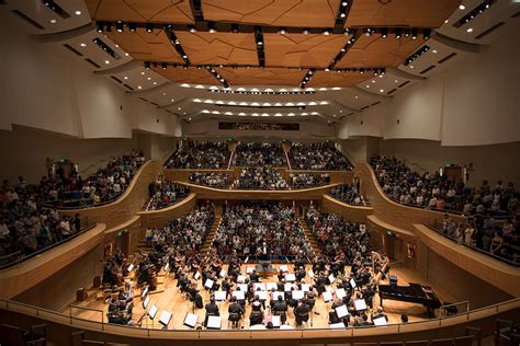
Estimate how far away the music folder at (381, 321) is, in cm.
869.5
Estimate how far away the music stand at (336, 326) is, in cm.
860.9
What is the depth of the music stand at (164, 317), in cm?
845.3
